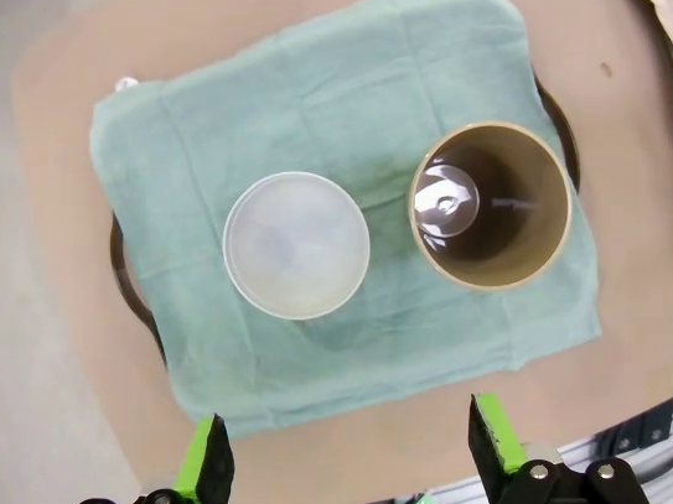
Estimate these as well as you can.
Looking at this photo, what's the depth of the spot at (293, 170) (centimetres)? 38.2
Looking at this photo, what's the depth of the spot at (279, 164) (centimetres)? 38.2
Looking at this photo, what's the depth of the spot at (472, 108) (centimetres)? 37.2
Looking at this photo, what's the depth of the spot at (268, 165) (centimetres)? 38.2
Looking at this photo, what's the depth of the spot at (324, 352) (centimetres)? 39.9
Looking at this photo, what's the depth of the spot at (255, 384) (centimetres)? 40.7
